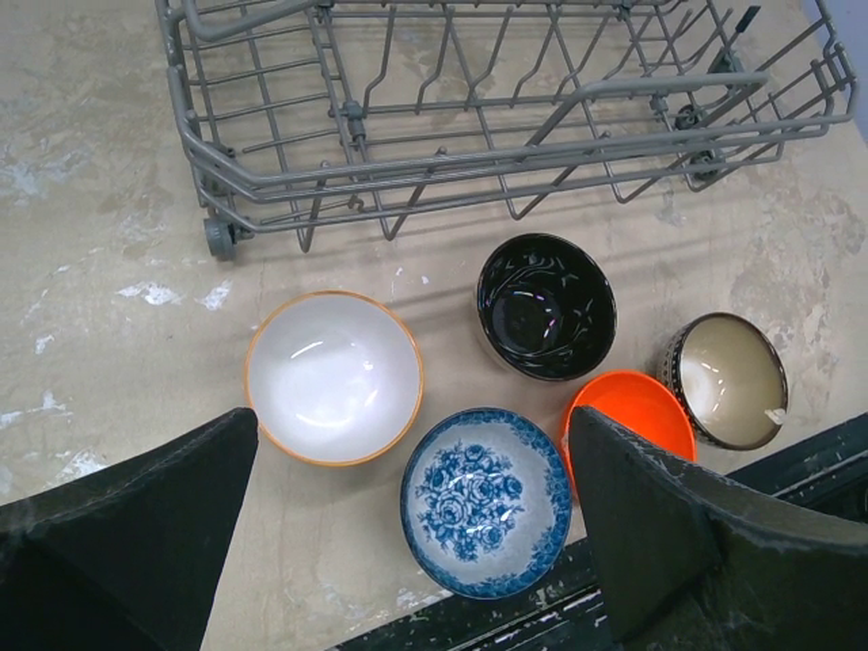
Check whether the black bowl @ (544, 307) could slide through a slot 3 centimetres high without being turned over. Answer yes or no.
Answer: no
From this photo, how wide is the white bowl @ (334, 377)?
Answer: about 11.0 centimetres
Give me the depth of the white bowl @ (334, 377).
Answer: about 37.0 centimetres
